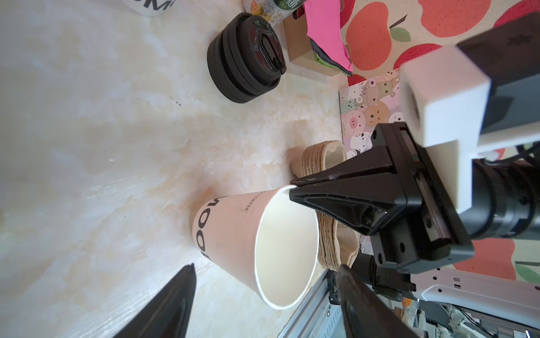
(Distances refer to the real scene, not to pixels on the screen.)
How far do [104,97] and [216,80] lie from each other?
4.94 inches

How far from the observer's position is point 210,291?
0.228 metres

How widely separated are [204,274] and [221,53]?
0.832 ft

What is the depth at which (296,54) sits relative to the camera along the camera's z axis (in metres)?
0.380

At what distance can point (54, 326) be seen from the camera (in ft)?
0.459

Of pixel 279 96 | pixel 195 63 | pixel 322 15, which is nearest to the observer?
pixel 195 63

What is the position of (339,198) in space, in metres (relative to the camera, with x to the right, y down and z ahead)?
(0.056, 0.024, 0.145)

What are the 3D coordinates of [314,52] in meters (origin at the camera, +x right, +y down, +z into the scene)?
(0.087, -0.187, 0.335)

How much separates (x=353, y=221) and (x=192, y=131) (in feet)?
0.643

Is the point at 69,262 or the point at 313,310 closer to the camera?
the point at 69,262

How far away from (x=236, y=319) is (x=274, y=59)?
0.326 m

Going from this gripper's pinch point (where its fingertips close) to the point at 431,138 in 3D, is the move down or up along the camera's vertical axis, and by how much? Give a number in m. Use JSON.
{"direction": "up", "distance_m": 0.062}

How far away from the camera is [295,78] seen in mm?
401

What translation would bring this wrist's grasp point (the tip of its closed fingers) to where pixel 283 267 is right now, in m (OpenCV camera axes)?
(0.018, 0.040, 0.086)

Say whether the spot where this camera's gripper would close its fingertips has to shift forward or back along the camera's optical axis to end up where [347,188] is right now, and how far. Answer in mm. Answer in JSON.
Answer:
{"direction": "forward", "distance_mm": 48}

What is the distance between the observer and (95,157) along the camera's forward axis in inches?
6.45

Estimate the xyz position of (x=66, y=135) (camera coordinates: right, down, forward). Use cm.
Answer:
(-16.0, -2.2, 15.2)

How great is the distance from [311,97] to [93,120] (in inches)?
15.59

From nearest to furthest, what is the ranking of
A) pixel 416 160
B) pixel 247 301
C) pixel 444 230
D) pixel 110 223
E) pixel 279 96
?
pixel 444 230, pixel 416 160, pixel 110 223, pixel 247 301, pixel 279 96

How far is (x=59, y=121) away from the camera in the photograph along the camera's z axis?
150mm

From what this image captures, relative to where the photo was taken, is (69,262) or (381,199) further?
(69,262)

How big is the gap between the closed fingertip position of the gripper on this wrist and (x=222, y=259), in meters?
0.077

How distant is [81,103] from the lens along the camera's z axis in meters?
0.160

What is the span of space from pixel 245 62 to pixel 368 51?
0.601 metres

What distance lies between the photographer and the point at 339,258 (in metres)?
0.312

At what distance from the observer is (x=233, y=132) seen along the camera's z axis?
27.3 centimetres
